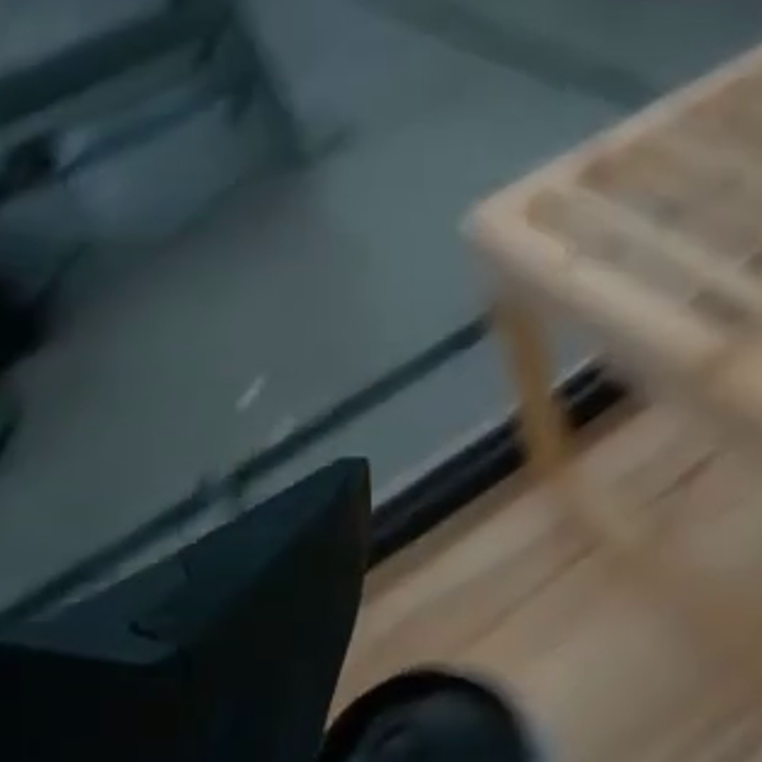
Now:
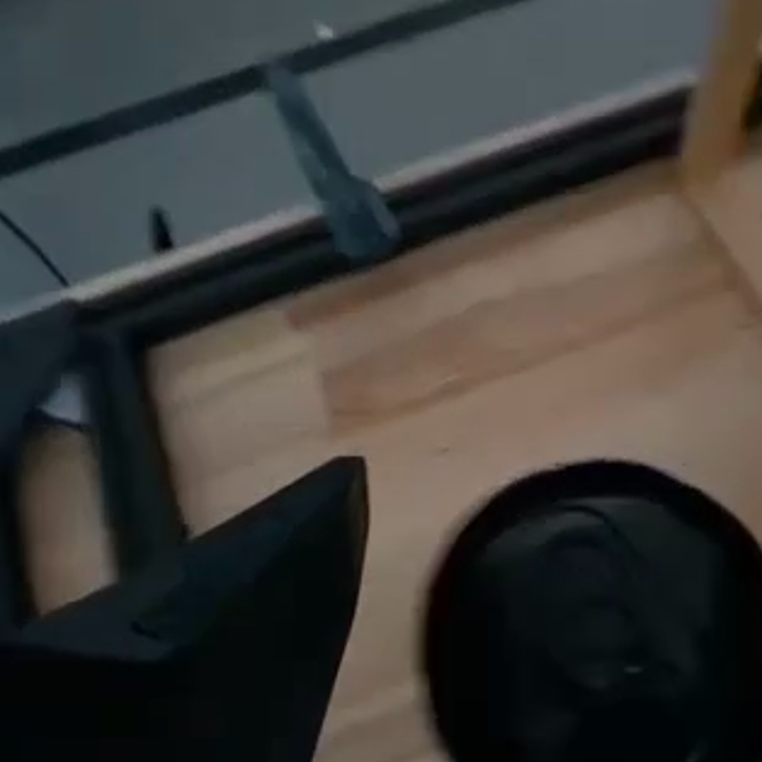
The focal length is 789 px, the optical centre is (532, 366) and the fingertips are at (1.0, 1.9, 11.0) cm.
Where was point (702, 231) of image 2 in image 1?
[570, 508]
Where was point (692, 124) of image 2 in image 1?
[530, 439]
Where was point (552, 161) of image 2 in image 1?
[430, 494]
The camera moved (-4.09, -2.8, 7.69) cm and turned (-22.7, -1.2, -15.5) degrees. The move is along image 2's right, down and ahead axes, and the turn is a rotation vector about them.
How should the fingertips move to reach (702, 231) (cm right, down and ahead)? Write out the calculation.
In image 1: (570, 508)
Lens distortion: small
Corrected for the turn = (570, 508) rotated by (22.7, 1.2, 15.5) degrees = (590, 202)
Disparity in x = 590 − 702 = -112 px
Pixels from centre = 590 − 532 = 58 px
Depth = (focal length × move right − pixels from centre × move ahead) ÷ disparity = (789 × (-4.09) − 58 × 7.69) ÷ (-112) = (-3227.01 − 446.02) ÷ (-112) = -3673.03 ÷ (-112) = 32.8 cm
Right of the camera = (x − centre x) × depth ÷ focal length = (702 − 532) × 32.8 ÷ 789 = 7.1 cm
Down from the camera = (y − centre y) × depth ÷ focal length = (231 − 366) × 32.8 ÷ 789 = -5.6 cm
Offset = (right, down, depth) − fingertips = (7.1, -5.6, 32.8) − (1.0, 1.9, 11.0) = (6.1, -7.5, 21.8) cm
Would the fingertips close on that exact spot? no
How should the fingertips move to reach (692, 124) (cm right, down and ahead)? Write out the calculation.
In image 1: (530, 439)
Lens distortion: small
Corrected for the turn = (530, 439) rotated by (22.7, 1.2, 15.5) degrees = (570, 121)
Disparity in x = 570 − 692 = -122 px
Pixels from centre = 570 − 532 = 38 px
Depth = (focal length × move right − pixels from centre × move ahead) ÷ disparity = (789 × (-4.09) − 38 × 7.69) ÷ (-122) = (-3227.01 − 292.22) ÷ (-122) = -3519.23 ÷ (-122) = 28.8 cm
Right of the camera = (x − centre x) × depth ÷ focal length = (692 − 532) × 28.8 ÷ 789 = 5.8 cm
Down from the camera = (y − centre y) × depth ÷ focal length = (124 − 366) × 28.8 ÷ 789 = -8.8 cm
Offset = (right, down, depth) − fingertips = (5.8, -8.8, 28.8) − (1.0, 1.9, 11.0) = (4.8, -10.7, 17.8) cm
Would the fingertips close on that exact spot? no
